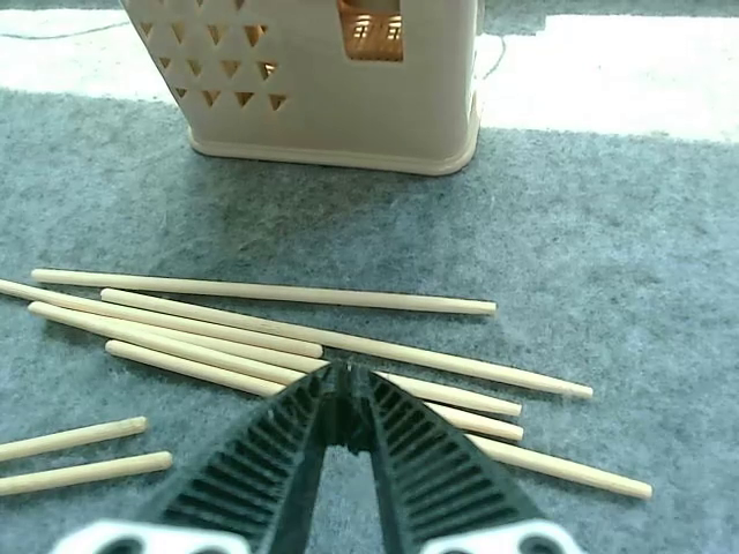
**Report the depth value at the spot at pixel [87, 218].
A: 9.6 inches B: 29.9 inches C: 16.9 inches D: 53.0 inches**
A

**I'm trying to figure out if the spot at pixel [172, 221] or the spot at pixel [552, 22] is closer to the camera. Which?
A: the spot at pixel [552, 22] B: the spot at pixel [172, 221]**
B

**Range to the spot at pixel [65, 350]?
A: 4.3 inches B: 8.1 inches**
B

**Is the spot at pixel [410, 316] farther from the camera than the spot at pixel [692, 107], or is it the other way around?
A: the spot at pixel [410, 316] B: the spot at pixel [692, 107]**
B

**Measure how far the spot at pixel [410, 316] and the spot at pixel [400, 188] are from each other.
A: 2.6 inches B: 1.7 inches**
A

